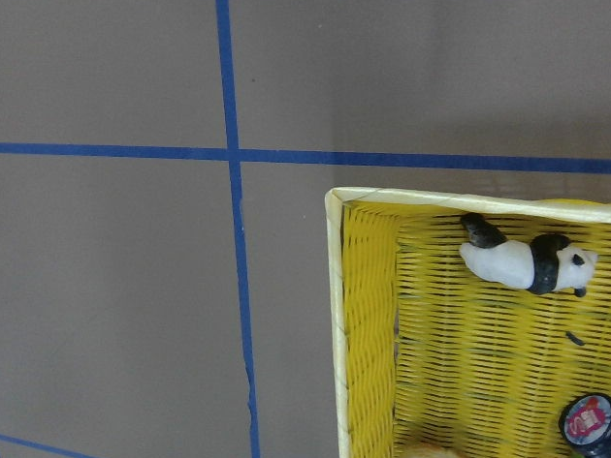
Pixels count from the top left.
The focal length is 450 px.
more distant: point [545, 42] or point [452, 404]: point [452, 404]
range to point [401, 191]: 0.273 m
point [459, 168] camera distance: 0.319 m
farther of point [556, 49] and point [303, 128]: point [303, 128]
